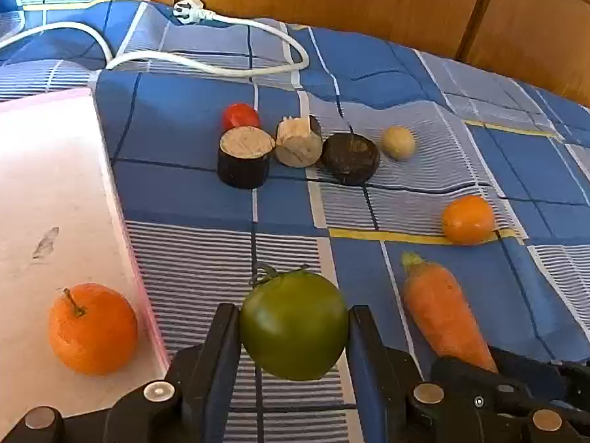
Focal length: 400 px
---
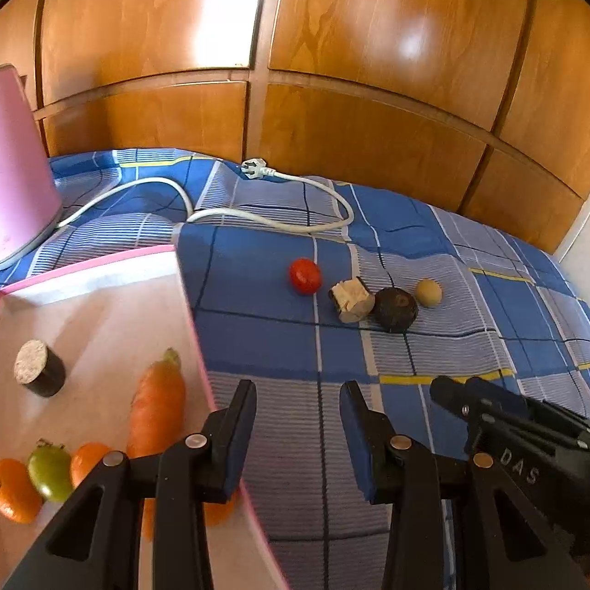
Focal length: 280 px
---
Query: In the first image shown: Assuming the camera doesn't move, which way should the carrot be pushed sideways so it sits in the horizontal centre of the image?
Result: Left.
